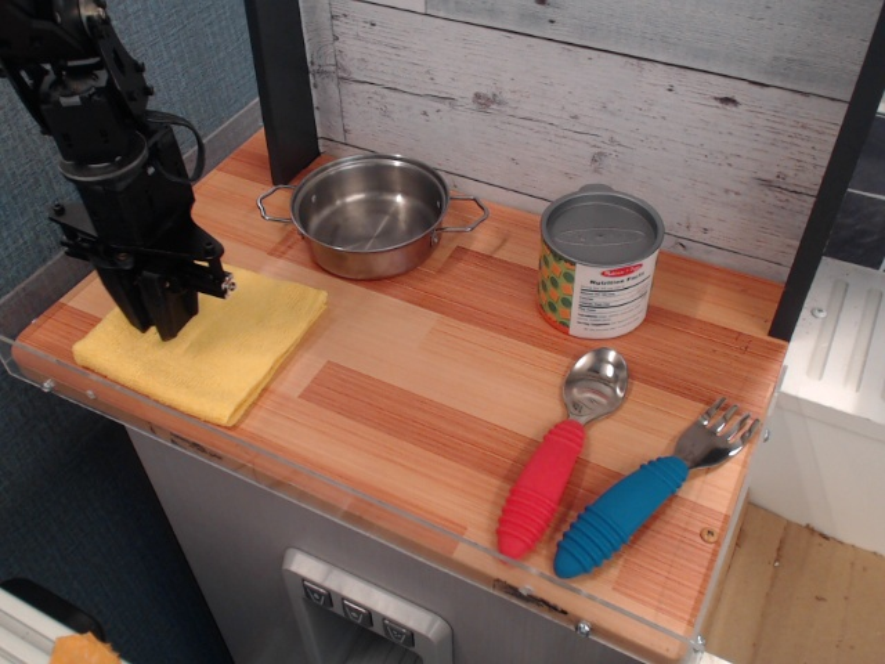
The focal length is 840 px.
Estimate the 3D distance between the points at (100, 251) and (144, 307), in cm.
4.2
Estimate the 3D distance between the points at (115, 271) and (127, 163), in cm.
7.2
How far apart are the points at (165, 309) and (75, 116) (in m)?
0.111
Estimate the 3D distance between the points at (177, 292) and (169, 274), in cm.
1.3
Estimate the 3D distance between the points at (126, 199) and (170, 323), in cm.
7.8
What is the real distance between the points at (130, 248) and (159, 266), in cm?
1.7
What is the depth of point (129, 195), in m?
0.394
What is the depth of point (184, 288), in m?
0.439
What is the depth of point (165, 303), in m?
0.434
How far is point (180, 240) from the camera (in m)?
0.416
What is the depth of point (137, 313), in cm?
45.8
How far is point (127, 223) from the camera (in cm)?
40.3
